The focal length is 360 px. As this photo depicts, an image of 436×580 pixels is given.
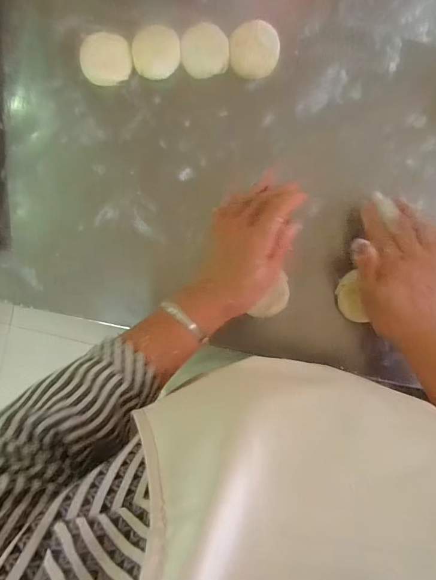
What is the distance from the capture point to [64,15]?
0.444 metres

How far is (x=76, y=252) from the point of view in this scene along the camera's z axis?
1.459 ft

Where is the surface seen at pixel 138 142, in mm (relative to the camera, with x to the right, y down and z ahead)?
(-98, -182, 439)

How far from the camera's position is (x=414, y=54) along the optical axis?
422mm

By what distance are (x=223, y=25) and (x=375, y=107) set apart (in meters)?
0.204

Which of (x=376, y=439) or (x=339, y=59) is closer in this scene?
(x=376, y=439)

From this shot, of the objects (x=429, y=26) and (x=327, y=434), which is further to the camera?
(x=429, y=26)

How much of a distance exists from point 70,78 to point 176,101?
13.4 centimetres

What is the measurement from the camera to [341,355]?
442 millimetres

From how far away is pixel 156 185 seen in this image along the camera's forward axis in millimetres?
438

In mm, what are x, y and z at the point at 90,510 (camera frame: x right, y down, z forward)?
(-66, 114, 184)

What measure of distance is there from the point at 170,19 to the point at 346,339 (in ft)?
1.442

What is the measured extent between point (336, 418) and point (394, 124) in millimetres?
368

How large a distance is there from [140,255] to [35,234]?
138 mm

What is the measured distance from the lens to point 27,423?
0.276m

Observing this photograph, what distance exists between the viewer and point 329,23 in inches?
16.65

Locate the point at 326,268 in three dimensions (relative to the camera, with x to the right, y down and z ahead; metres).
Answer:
(0.135, -0.026, 0.442)

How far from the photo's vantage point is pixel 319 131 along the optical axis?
17.05 inches

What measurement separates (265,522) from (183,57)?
1.526 ft

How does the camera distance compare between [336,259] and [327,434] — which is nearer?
[327,434]

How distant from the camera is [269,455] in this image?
199mm

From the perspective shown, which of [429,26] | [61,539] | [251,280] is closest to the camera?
[61,539]

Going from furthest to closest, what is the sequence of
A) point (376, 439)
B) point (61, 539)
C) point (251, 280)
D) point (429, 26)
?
point (429, 26) → point (251, 280) → point (376, 439) → point (61, 539)
